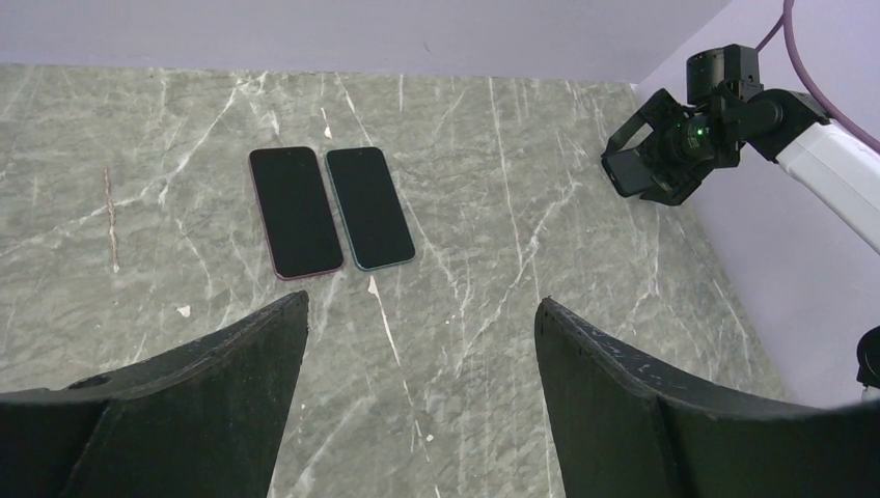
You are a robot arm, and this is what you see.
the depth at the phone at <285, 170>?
Around 479 mm
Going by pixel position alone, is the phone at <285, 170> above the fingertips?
Yes
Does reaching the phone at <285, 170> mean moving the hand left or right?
Left
